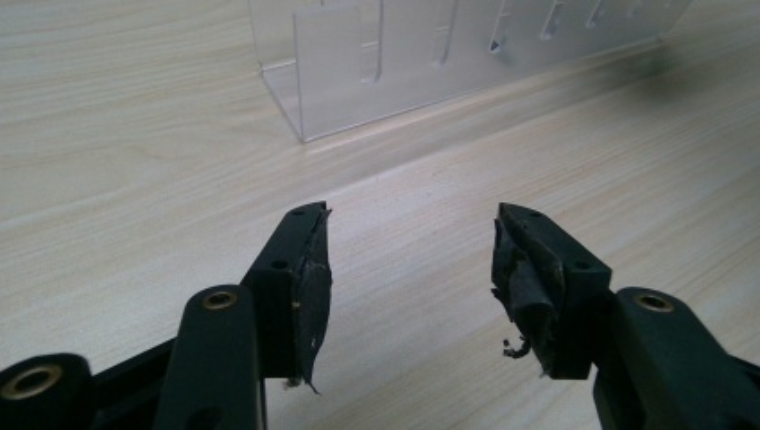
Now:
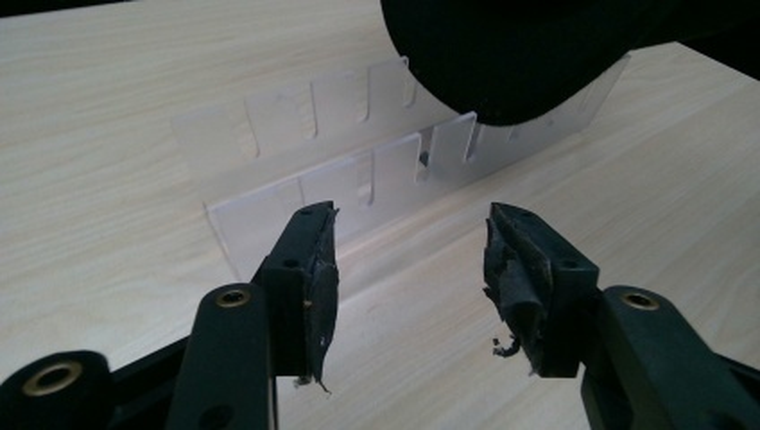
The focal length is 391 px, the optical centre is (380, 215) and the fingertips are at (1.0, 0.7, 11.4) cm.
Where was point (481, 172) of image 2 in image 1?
[557, 56]
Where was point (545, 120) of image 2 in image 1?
[629, 8]
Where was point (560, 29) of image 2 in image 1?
out of view
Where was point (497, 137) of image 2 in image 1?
[578, 16]
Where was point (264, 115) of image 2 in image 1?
out of view
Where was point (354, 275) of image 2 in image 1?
[418, 140]
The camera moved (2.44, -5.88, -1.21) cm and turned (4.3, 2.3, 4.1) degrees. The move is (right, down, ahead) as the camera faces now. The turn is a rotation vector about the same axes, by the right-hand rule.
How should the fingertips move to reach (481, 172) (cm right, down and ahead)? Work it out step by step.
In image 1: (557, 56)
Lens distortion: small
Corrected for the turn = (557, 56) rotated by (-4.3, -2.3, -4.1) degrees = (524, 80)
Shift in y = 80 - 172 = -92 px
Pixels from centre = 80 - 215 = -135 px
Depth = (focal length * move down - pixels from centre * move ahead) / shift = (391 * (-5.88) - (-135) * (-1.21)) / (-92) = (-2299.08 - 163.35) / (-92) = -2462.43 / (-92) = 26.8 cm
Right of the camera = (x - centre x) * depth / focal length = (481 - 380) * 26.8 / 391 = 6.9 cm
Down from the camera = (y - centre y) * depth / focal length = (172 - 215) * 26.8 / 391 = -2.9 cm
Offset = (right, down, depth) - fingertips = (6.9, -2.9, 26.8) - (1.0, 0.7, 11.4) = (5.9, -3.6, 15.4) cm
Between the fingers? no
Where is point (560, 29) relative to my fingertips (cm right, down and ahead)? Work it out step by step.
In image 1: out of view, so can't triangulate
Depth: about 18.1 cm
Right of the camera = (x - centre x) * depth / focal length = (560 - 380) * 18.1 / 391 = 8.3 cm
Down from the camera = (y - centre y) * depth / focal length = (29 - 215) * 18.1 / 391 = -8.6 cm
Offset = (right, down, depth) - fingertips = (8.3, -8.6, 18.1) - (1.0, 0.7, 11.4) = (7.3, -9.3, 6.7) cm
Between the fingers? no
